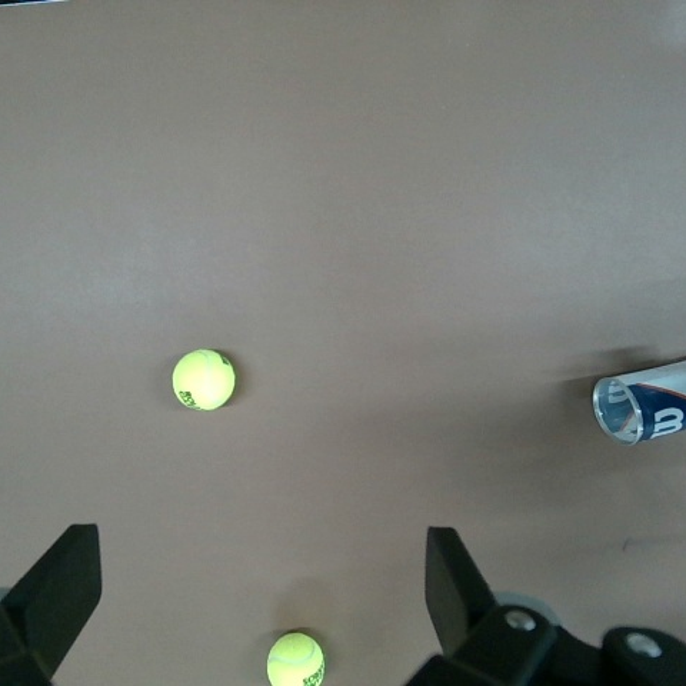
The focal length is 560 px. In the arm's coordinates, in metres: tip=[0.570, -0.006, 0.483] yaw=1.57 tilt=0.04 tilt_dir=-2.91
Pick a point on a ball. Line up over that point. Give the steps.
Ball: pixel (202, 378)
Spot straight below the gripper: (293, 383)
Error right in the picture ~ -0.097 m
Error up in the picture ~ 0.014 m
Picture right, in the arm's axes = (cos(yaw), sin(yaw)) = (cos(1.57), sin(1.57)) = (0.001, 1.000)
Picture up, in the arm's axes = (-sin(yaw), cos(yaw)) = (-1.000, 0.001)
Move = error right * picture right + error up * picture up = -0.097 * (0.001, 1.000) + 0.014 * (-1.000, 0.001) = (-0.014, -0.097) m
Goal = tip + move = (0.570, -0.006) + (-0.014, -0.097) = (0.556, -0.103) m
Length of the move = sqrt((-0.014)**2 + (-0.097)**2) = 0.098 m
Already lined up (within 0.02 m)? 0.098 >= 0.02, so no
